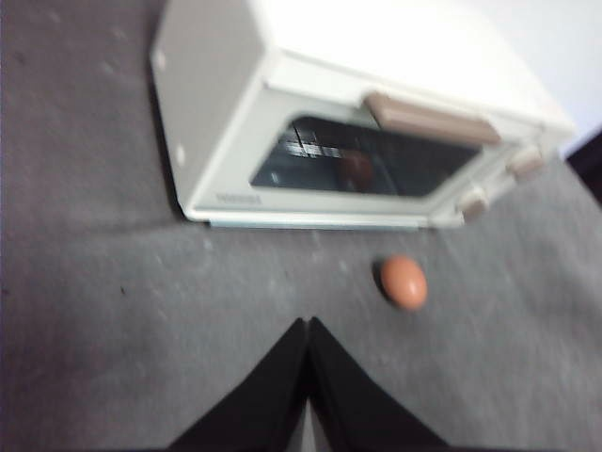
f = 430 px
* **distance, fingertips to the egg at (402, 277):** 0.341 m
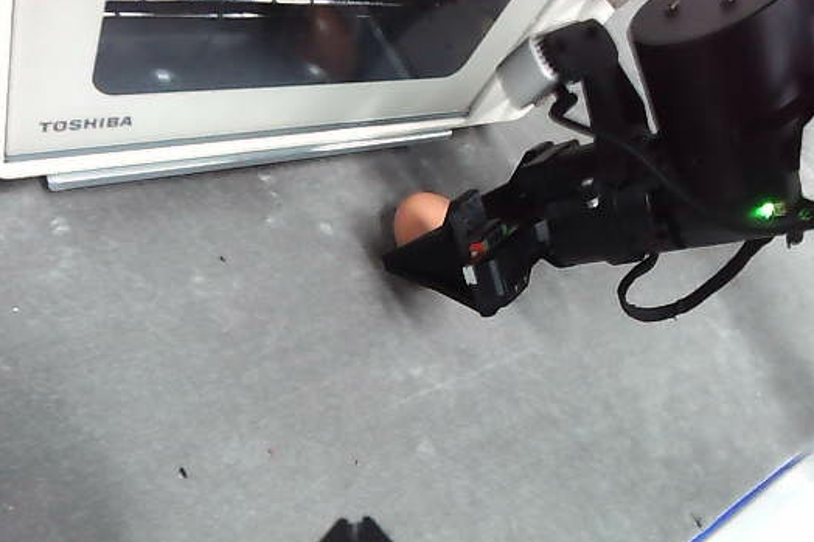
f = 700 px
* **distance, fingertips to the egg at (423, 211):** 0.324 m
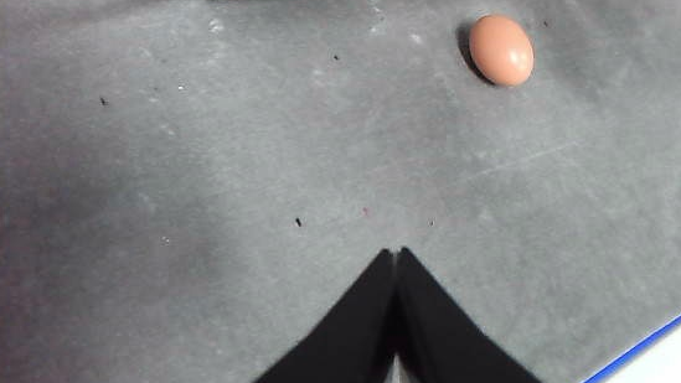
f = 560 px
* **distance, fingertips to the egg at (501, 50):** 0.324 m
